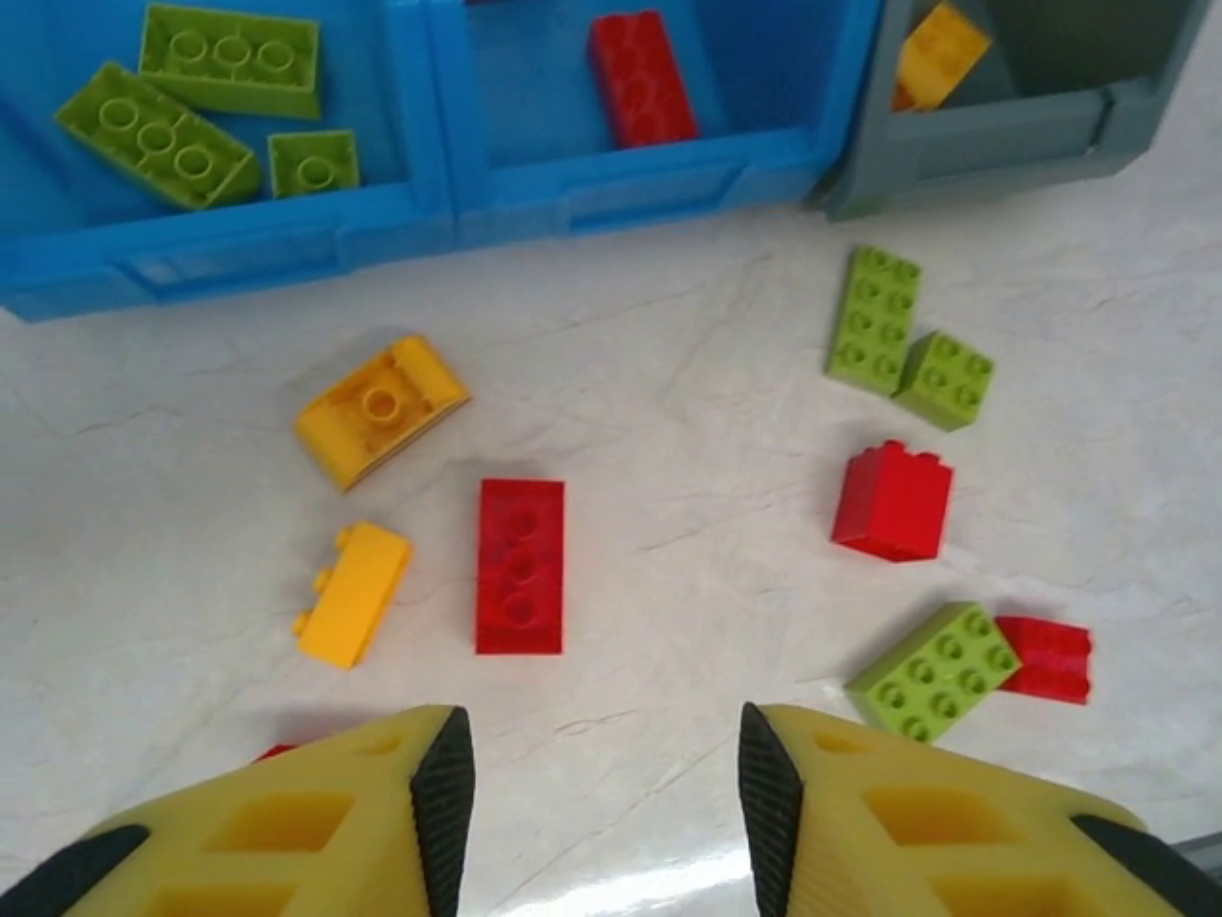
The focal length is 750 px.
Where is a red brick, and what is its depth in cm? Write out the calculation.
Location: (520, 564)
Opposite edges: (517, 653), (523, 480)
Size in the image = √((523 - 517)² + (653 - 480)²) = 173 px
Actual size ≈ 6.3 cm
Depth = focal length × actual size / size in the image = 750 × 6.3 / 173 = 27.3 cm
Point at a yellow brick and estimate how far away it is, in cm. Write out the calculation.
Location: (354, 593)
Opposite edges: (319, 660), (383, 530)
Size in the image = √((383 - 319)² + (660 - 530)²) = 145 px
Actual size ≈ 4.8 cm
Depth = focal length × actual size / size in the image = 750 × 4.8 / 145 = 24.8 cm
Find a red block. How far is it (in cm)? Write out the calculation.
Location: (892, 501)
Opposite edges: (881, 559), (907, 449)
Size in the image = √((907 - 881)² + (559 - 449)²) = 113 px
Actual size ≈ 4.7 cm
Depth = focal length × actual size / size in the image = 750 × 4.7 / 113 = 31.2 cm
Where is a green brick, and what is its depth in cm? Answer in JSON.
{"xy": [932, 669], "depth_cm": 29.3}
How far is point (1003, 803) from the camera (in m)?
0.064
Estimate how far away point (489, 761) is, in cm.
28.0
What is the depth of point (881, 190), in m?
0.302
